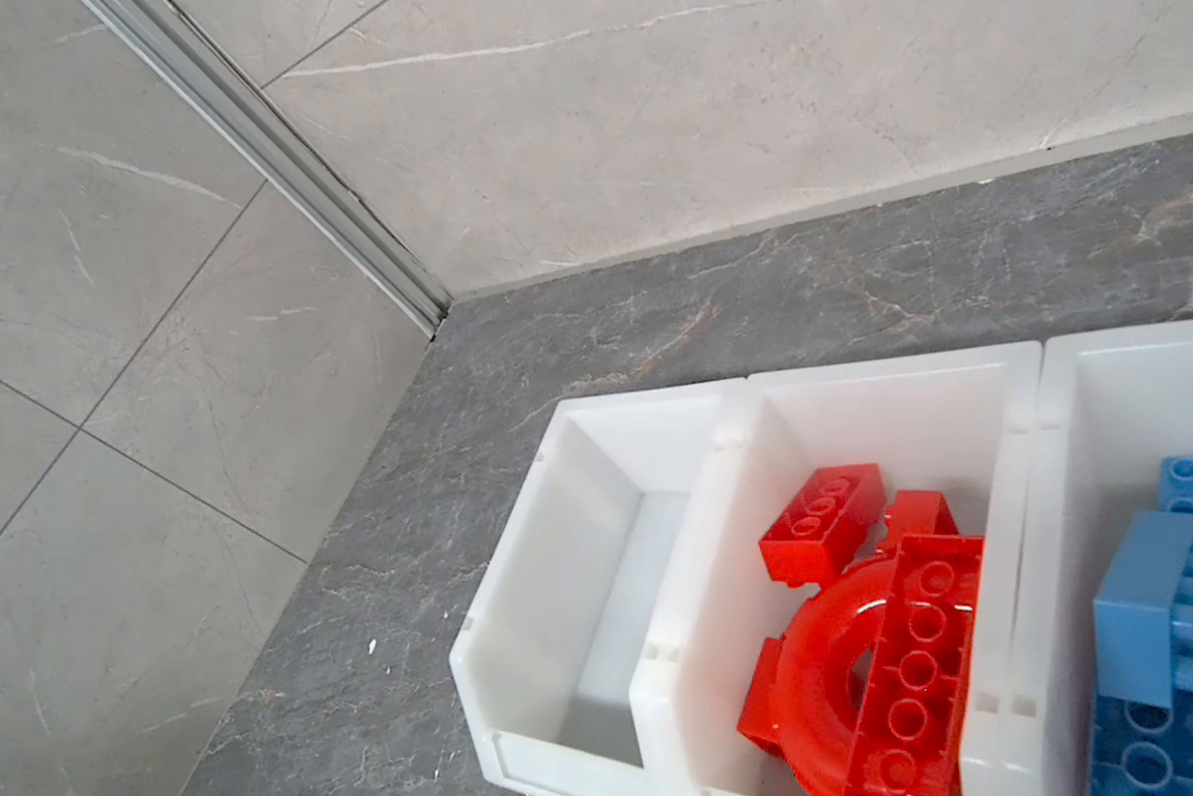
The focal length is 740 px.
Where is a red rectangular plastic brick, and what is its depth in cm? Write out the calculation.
Location: (817, 533)
Edge pixels: (781, 582), (872, 464)
Span in the image = sqrt((872 - 781)^2 + (582 - 464)^2) = 149 px
Actual span: about 6.7 cm
Distance = focal length * actual span / span in the image = 740 * 6.7 / 149 = 33.3 cm
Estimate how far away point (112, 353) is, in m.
0.597
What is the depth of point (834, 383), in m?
0.300
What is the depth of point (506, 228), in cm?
67.2
